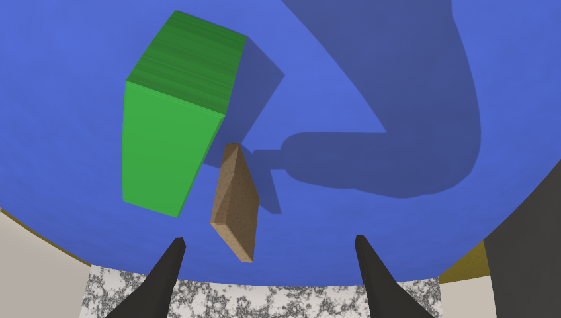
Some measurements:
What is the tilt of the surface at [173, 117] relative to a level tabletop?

~0 deg

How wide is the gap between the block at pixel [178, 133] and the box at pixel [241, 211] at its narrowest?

~20 mm

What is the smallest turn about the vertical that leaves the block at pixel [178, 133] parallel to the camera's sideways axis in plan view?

~64 deg

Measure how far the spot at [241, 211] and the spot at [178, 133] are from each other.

~117 mm

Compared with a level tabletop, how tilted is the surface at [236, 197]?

~90 deg

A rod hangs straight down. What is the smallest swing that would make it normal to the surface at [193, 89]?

~90 deg

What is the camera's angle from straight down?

~54 deg

